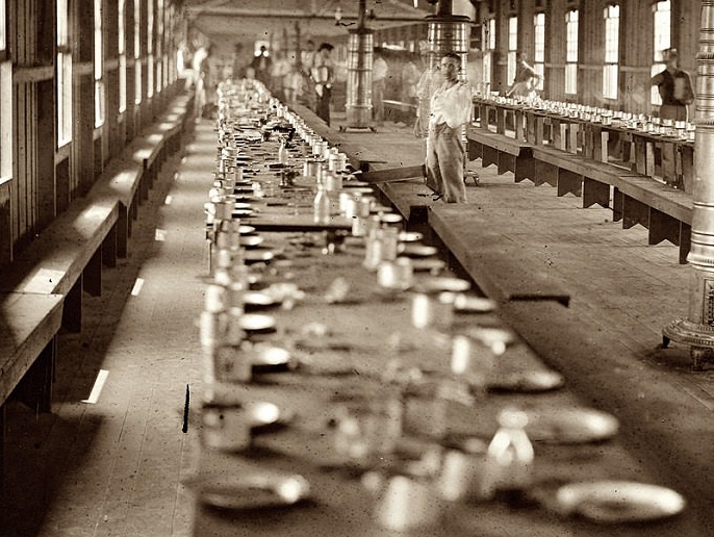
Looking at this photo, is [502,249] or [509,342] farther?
[502,249]

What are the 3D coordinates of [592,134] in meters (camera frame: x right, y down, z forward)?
(2.78, -1.58, 15.96)

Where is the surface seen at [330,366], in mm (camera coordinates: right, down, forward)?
(-84, 314, 4365)

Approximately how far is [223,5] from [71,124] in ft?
97.8

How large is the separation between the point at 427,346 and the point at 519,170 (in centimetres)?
1276

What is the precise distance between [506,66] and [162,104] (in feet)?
25.7

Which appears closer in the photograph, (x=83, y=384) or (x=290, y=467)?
(x=290, y=467)

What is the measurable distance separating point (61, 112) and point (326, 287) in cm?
544

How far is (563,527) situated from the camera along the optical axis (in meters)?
4.24

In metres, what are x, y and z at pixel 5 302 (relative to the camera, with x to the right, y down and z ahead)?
(-1.45, 0.14, 5.69)

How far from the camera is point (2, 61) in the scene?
7.29 m

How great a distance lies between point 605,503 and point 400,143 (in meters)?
18.9

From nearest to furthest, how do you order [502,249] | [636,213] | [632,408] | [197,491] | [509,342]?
1. [197,491]
2. [509,342]
3. [632,408]
4. [502,249]
5. [636,213]

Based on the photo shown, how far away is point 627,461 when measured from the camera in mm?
4929

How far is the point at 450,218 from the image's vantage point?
40.7 feet

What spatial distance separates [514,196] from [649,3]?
9.13 ft

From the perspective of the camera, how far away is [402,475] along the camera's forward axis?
168 inches

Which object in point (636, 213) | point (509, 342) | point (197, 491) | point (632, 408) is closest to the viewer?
point (197, 491)

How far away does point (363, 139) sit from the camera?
22.4m

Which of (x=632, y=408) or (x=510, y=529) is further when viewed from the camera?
(x=632, y=408)

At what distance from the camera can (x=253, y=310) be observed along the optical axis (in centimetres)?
494

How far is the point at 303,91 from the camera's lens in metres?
33.3

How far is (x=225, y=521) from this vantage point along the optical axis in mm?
3911
